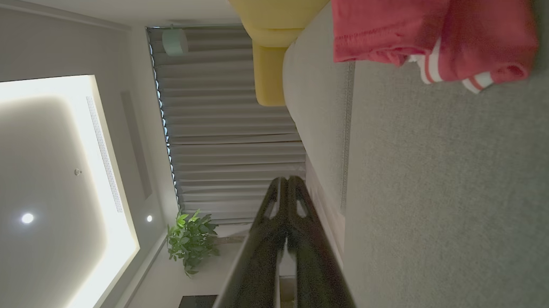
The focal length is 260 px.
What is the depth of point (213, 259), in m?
3.458
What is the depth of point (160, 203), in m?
3.958
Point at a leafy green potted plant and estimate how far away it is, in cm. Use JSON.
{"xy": [191, 239], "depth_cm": 327.2}
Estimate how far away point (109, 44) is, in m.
2.880
